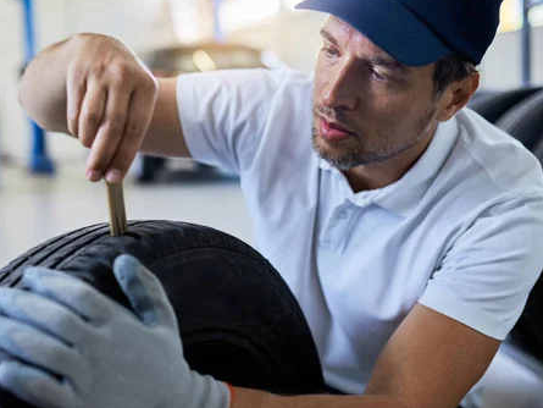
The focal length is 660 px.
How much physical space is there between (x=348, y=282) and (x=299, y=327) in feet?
0.45

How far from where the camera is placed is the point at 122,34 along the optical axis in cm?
944

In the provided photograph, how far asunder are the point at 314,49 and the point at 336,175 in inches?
259

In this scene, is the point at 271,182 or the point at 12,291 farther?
the point at 271,182

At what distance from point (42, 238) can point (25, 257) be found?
8.36 feet

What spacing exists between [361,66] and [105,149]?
0.42 m

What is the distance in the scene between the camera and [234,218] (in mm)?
3665

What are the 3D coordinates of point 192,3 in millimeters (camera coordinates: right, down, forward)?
(-1098, -2774, 9169)

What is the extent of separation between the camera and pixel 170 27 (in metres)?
9.82

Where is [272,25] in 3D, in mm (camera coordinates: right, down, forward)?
(11, -2058, 7684)

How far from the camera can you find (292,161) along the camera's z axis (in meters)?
1.18

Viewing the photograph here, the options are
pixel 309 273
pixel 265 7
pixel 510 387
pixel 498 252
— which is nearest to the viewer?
pixel 498 252

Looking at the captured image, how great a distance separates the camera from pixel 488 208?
1003 mm

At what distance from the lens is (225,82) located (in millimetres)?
1235

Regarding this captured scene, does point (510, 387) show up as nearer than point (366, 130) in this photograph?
No

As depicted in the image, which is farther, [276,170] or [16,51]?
[16,51]

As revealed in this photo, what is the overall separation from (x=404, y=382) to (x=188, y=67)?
4.41 metres

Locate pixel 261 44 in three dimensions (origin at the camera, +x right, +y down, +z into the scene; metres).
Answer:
(-0.12, -1.91, 8.01)

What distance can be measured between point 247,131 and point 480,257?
47 centimetres

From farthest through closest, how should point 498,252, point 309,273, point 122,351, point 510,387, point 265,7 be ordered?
point 265,7, point 510,387, point 309,273, point 498,252, point 122,351

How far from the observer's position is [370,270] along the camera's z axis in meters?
1.07

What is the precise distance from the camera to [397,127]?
1035 millimetres

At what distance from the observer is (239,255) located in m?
0.91
